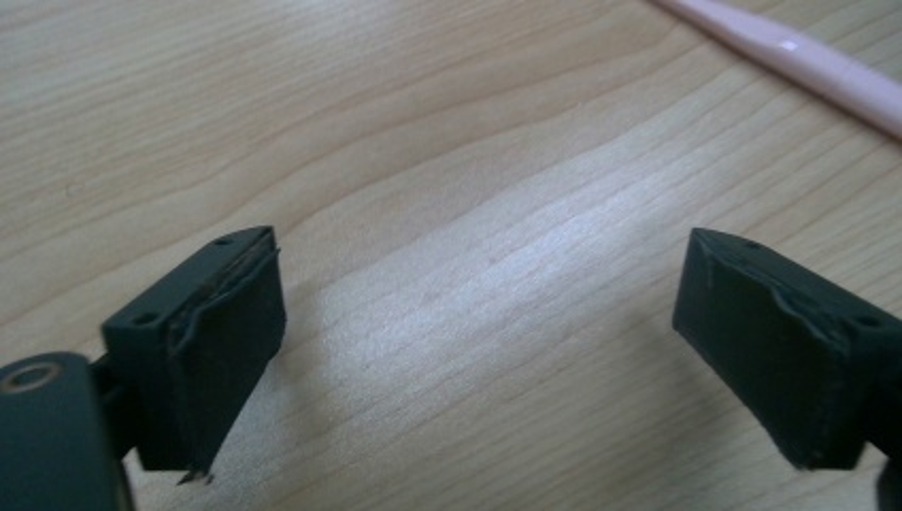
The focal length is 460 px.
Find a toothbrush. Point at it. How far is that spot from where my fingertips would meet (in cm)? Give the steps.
Where the fingertips would meet: pixel (492, 264), depth ≈ 11.2 cm
Toothbrush: pixel (809, 58), depth ≈ 13.3 cm
Forward = object depth - fingertip depth = 13.3 - 11.2 = 2.1 cm
Right of the fingertips ≈ 9.4 cm
Down from the fingertips ≈ -5.9 cm
Distance = √(forward² + right² + down²) = √(2.1² + 9.4² + (-5.9)²) = 11.3 cm
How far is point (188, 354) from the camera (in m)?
0.06
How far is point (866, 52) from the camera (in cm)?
13.8
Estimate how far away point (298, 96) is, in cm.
12.8
